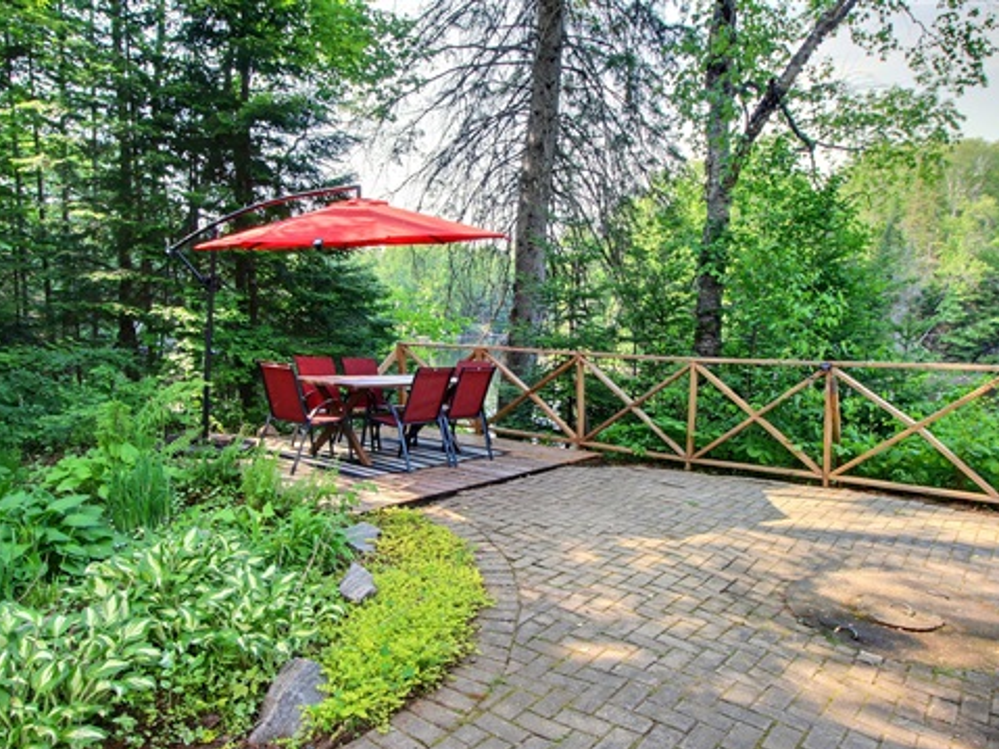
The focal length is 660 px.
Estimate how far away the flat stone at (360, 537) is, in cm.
345.5
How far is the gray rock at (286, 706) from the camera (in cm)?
202.7
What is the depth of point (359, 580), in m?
2.797
